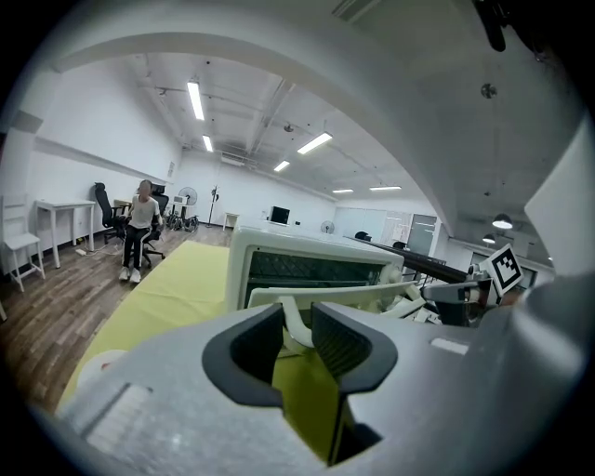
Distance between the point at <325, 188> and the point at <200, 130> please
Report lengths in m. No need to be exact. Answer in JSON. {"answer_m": 5.8}
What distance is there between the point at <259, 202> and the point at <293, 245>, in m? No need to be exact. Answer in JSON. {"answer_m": 6.3}
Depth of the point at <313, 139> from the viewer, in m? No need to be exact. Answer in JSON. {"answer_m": 2.8}
